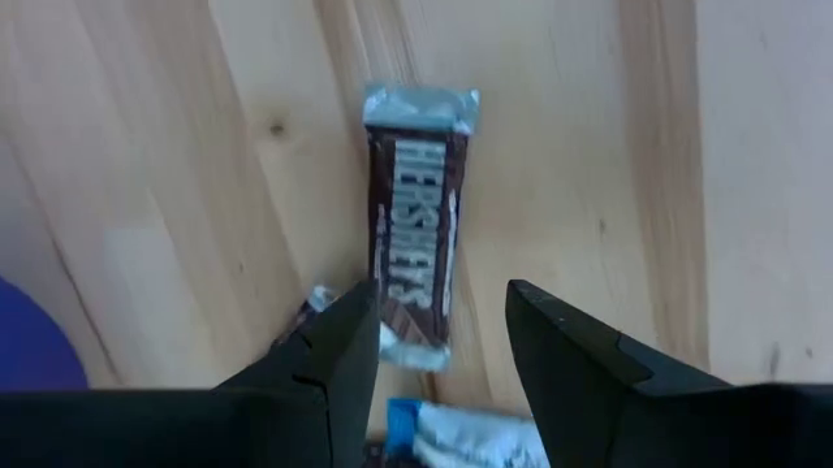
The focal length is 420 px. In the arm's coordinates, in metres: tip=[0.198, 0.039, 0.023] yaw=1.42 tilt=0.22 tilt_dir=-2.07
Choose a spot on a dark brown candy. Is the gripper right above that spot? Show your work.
Dark brown candy: pixel (415, 222)
Going straight down, the gripper lands at: (465, 263)
Offset right in the image ≈ -0.014 m
Offset up in the image ≈ 0.016 m
Image right, in the arm's axes = (cos(yaw), sin(yaw)) = (cos(1.42), sin(1.42)) = (0.150, 0.989)
Image up, in the arm's axes = (-sin(yaw), cos(yaw)) = (-0.989, 0.150)
Move = offset right × image right + offset up × image up = -0.014 × (0.150, 0.989) + 0.016 × (-0.989, 0.150) = (-0.018, -0.011) m
Goal = tip + move = (0.198, 0.039) + (-0.018, -0.011) = (0.180, 0.028) m
Distance to move = √((-0.018)² + (-0.011)²) = 0.021 m
Lined up (within 0.02 m)? 0.021 ≥ 0.02, so no
